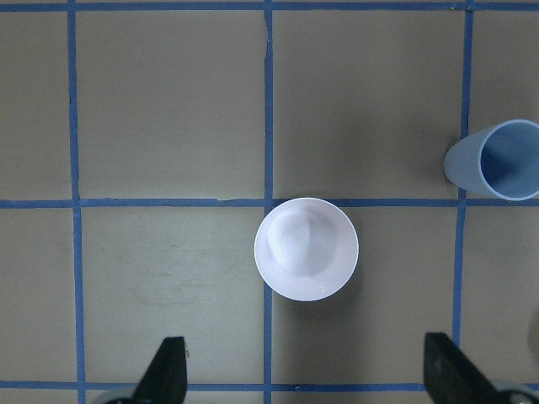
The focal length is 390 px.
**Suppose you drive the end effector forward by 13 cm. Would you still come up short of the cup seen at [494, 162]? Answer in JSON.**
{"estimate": true}

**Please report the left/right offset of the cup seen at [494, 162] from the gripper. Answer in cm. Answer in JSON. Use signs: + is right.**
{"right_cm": 25.0}

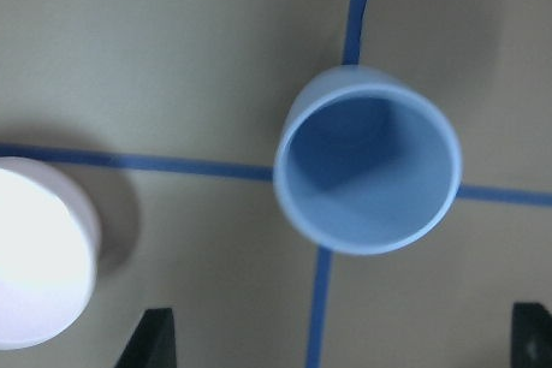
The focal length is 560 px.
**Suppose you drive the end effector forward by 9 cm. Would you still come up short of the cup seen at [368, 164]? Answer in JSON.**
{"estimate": true}

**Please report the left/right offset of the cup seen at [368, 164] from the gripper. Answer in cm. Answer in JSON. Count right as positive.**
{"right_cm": 2.9}

